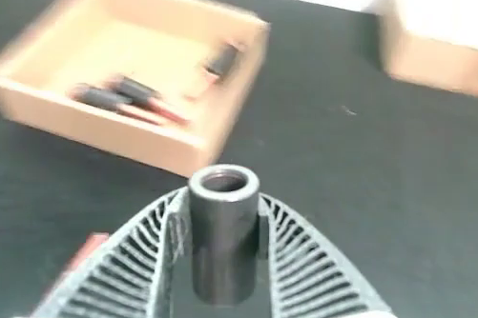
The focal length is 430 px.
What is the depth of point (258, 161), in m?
0.334
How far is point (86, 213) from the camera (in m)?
0.297
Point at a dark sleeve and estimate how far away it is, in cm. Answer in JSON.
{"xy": [221, 245], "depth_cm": 11.9}
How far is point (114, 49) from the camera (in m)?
0.405
